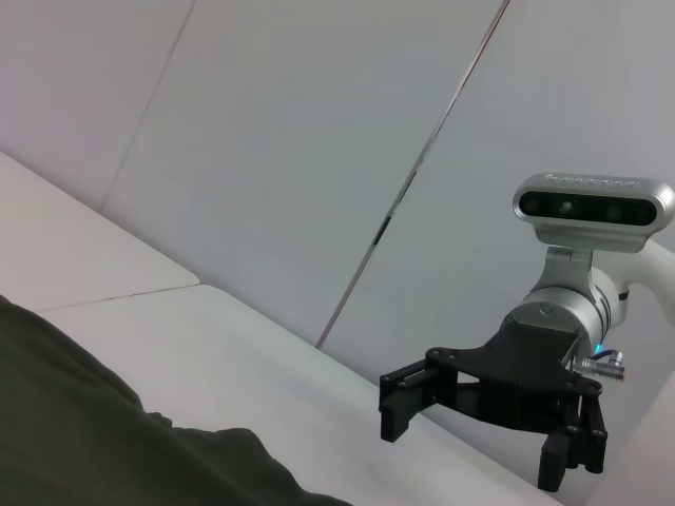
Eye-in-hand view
Prompt: Distance of pixel (37, 96) from camera < 40 centimetres?
Response: no

Prompt: In this picture, how far from the camera is pixel (185, 281)?
Response: 78.9 centimetres

Prompt: How much distance lies between pixel (185, 281) and pixel (569, 53), point to point?
Response: 51.2 centimetres

Prompt: How far from the camera would you say pixel (566, 82) is?
Response: 70.7 centimetres

Prompt: Find the depth of pixel (609, 342).
Response: 71.0 centimetres

Prompt: Compute the depth of pixel (496, 141) in camera coordinates.
Response: 73.0 centimetres

Prompt: How far is pixel (569, 53) from me, looking through this camera?
Response: 70.5 centimetres

